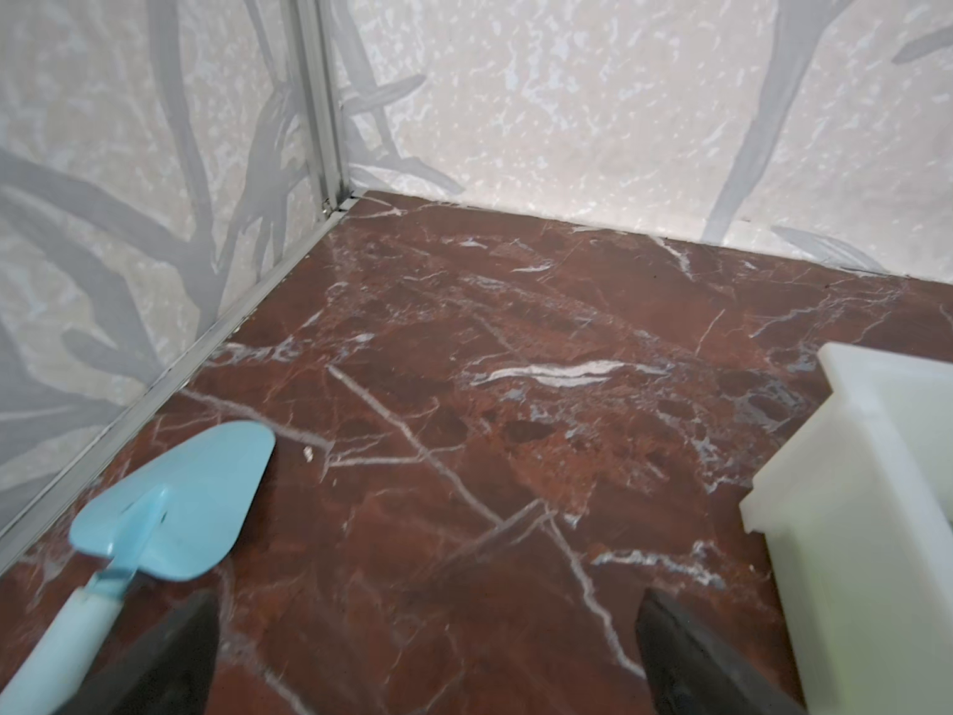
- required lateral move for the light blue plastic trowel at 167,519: Left
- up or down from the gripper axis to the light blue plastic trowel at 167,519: Down
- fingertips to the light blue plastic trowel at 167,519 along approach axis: 7.1 centimeters
